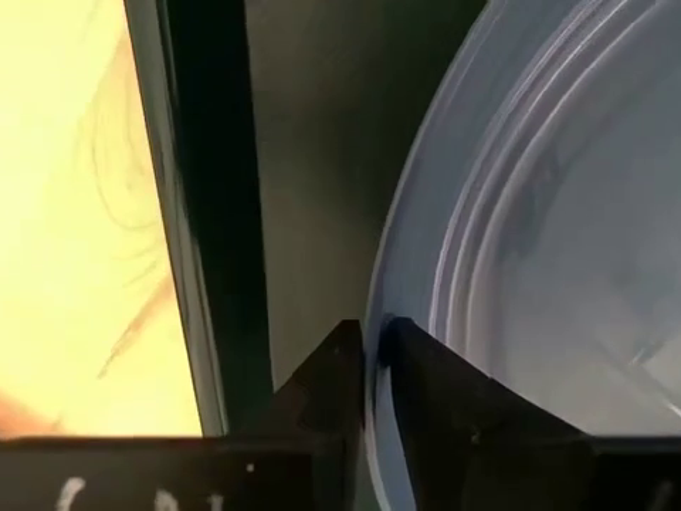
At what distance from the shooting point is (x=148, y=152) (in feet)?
0.517

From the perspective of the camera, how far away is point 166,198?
0.160 meters

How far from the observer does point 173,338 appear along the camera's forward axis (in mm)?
192

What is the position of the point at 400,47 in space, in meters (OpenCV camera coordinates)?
(0.017, -0.059, 0.131)

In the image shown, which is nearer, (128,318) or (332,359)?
(332,359)

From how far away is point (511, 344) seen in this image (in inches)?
5.40

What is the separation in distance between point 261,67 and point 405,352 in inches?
3.75

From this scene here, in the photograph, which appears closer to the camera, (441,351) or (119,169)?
(441,351)

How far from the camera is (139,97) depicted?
0.150m

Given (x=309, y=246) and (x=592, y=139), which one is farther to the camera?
(x=309, y=246)

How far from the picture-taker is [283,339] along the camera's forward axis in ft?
0.584

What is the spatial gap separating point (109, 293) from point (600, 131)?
0.182 metres

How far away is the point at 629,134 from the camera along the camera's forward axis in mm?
123

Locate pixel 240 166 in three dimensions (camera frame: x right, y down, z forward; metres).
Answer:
(-0.033, -0.029, 0.151)

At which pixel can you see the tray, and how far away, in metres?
[622,227], 0.131 metres

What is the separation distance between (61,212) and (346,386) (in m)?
0.152

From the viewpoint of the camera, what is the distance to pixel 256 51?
0.440 feet

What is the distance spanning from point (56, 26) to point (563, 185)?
0.162 m
